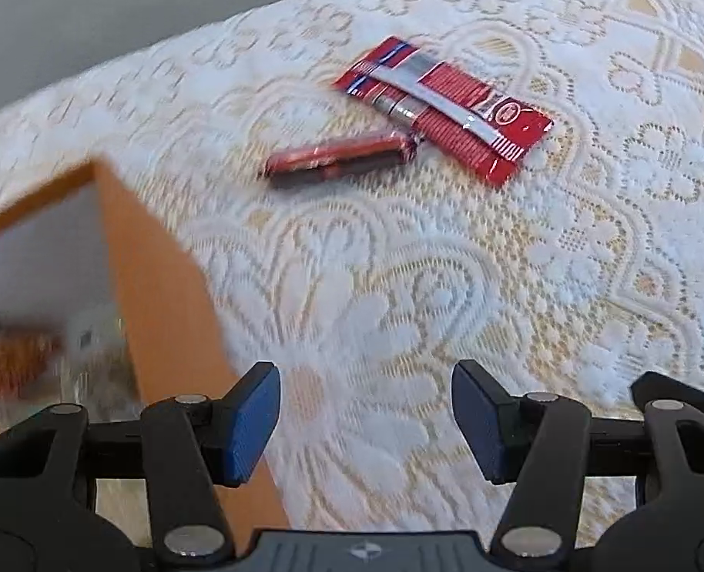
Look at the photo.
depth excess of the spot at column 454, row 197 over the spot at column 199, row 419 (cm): 23
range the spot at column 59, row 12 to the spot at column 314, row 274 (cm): 44
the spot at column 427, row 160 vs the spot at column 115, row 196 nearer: spot at column 115, row 196
